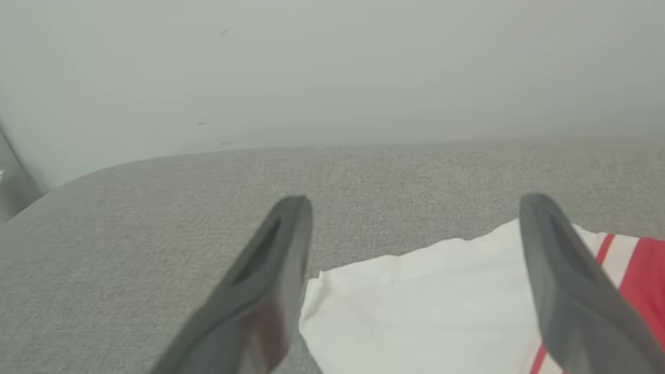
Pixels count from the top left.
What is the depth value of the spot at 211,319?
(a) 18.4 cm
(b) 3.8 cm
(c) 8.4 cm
c
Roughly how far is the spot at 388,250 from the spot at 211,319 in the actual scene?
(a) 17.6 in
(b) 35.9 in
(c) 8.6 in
c
